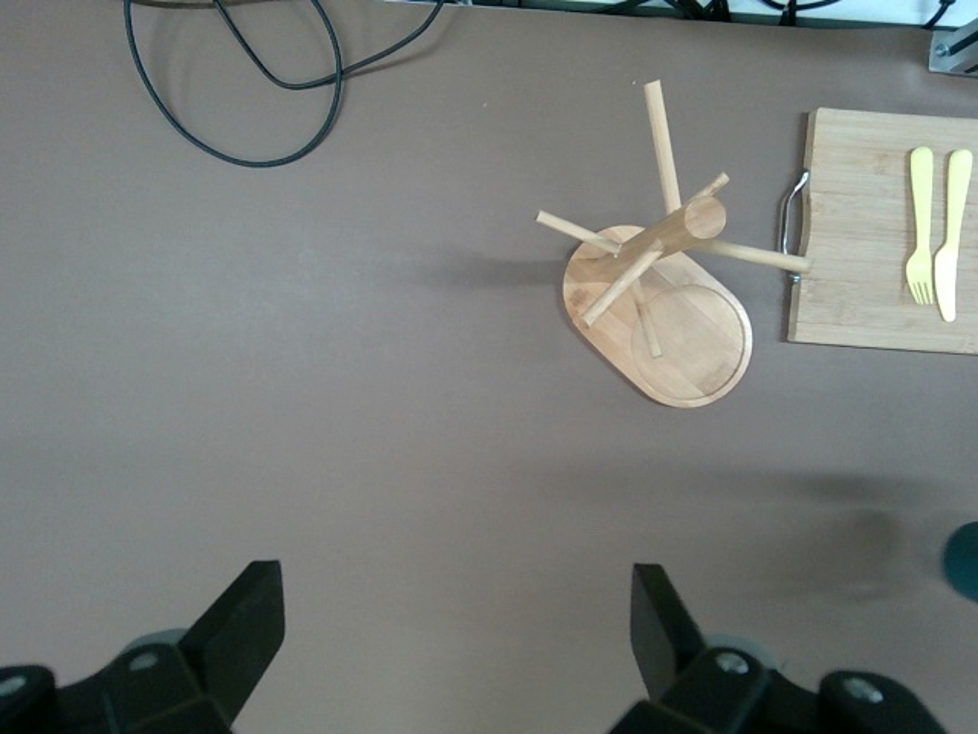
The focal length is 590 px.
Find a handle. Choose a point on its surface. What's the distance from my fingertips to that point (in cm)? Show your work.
Where the fingertips would meet: pixel (456, 597), depth ≈ 16.4 cm
Handle: pixel (922, 156), depth ≈ 60.0 cm
Forward = object depth − fingertip depth = 60.0 − 16.4 = 43.6 cm
Right of the fingertips ≈ 44.8 cm
Down from the fingertips ≈ -28.4 cm
Total distance = √(forward² + right² + down²) = √(43.6² + 44.8² + (-28.4)²) = 68.7 cm
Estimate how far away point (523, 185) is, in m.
0.613
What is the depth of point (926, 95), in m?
0.614
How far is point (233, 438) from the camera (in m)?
0.624
